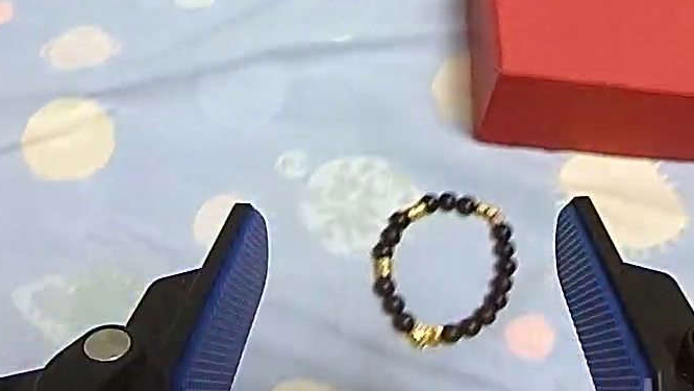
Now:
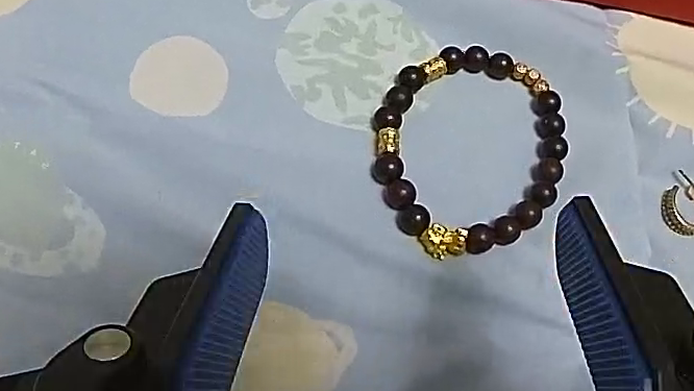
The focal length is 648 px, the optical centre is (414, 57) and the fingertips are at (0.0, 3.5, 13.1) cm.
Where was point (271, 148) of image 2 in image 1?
[299, 274]
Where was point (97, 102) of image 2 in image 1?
[169, 244]
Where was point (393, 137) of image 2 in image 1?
[388, 264]
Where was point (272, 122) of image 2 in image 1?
[299, 255]
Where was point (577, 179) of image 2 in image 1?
[524, 288]
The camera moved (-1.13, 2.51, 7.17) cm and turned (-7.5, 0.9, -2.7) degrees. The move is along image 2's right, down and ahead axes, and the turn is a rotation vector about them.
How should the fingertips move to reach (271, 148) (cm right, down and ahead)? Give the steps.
Match in image 1: (299, 274)
Lens distortion: too large to triangulate
Depth: about 17.3 cm
Right of the camera = (x - centre x) * depth / focal length = (271 - 414) * 17.3 / 648 = -3.8 cm
Down from the camera = (y - centre y) * depth / focal length = (148 - 57) * 17.3 / 648 = 2.4 cm
From the fingertips = (right, down, depth) - fingertips = (-3.8, 2.4, 17.3) - (0.0, 3.5, 13.1) = (-3.8, -1.1, 4.2) cm
Would closing now pinch that exact spot? no
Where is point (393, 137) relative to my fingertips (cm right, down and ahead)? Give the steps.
Match in image 1: (388, 264)
Lens distortion: too large to triangulate
Depth: about 17.8 cm
Right of the camera = (x - centre x) * depth / focal length = (393 - 414) * 17.8 / 648 = -0.6 cm
Down from the camera = (y - centre y) * depth / focal length = (137 - 57) * 17.8 / 648 = 2.2 cm
From the fingertips = (right, down, depth) - fingertips = (-0.6, 2.2, 17.8) - (0.0, 3.5, 13.1) = (-0.6, -1.3, 4.7) cm
Would closing now pinch that exact spot? no
